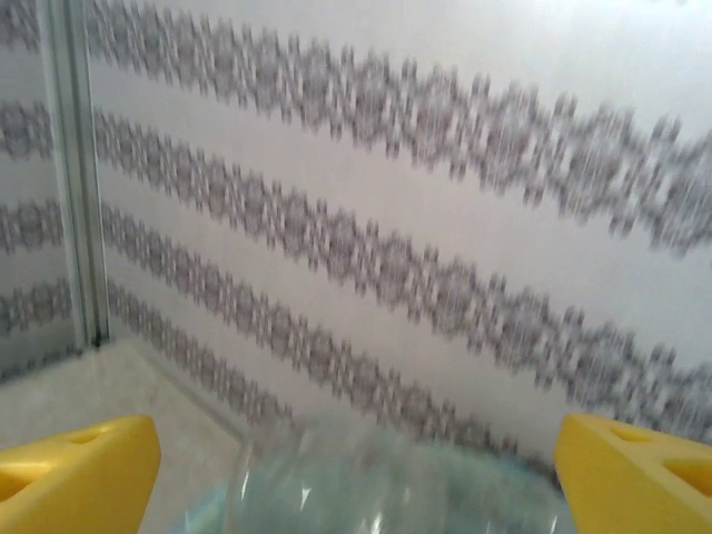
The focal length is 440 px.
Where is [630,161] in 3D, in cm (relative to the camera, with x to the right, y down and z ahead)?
(17.3, -7.0, 27.4)

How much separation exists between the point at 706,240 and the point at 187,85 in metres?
0.49

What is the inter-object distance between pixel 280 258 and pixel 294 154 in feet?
0.37

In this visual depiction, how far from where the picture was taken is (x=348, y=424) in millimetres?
486

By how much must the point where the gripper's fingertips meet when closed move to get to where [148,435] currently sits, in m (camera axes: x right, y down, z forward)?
(-0.044, -0.001, -0.003)

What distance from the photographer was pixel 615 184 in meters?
0.28

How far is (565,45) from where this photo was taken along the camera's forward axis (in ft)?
0.91

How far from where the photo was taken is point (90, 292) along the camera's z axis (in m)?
0.72

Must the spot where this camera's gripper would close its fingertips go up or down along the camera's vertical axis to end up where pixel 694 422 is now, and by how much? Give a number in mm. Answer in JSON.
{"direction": "down", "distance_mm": 66}

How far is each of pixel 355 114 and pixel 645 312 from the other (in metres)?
0.27

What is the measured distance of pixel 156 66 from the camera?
50.2cm

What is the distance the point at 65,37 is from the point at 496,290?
61.2 centimetres

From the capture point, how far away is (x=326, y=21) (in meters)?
0.37

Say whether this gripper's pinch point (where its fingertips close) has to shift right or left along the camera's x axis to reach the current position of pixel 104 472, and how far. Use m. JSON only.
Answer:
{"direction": "left", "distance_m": 0.044}

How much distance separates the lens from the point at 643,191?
27.5 centimetres

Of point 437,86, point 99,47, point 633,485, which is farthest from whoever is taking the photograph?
point 99,47

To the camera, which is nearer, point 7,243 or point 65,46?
point 65,46

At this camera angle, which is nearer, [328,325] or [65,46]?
[328,325]

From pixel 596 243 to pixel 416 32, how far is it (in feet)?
0.66

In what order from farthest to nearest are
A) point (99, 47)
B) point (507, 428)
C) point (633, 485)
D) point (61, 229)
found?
point (61, 229), point (99, 47), point (507, 428), point (633, 485)

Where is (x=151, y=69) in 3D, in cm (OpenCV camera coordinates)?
(-23.9, -23.7, 50.7)

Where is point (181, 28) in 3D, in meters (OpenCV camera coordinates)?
(-0.186, -0.260, 0.462)

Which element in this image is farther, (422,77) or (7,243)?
(7,243)

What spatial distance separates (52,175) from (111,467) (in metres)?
0.69

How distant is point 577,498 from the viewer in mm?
87

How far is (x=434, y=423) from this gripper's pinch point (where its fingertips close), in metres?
0.35

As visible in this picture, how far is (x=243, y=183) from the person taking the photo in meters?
0.48
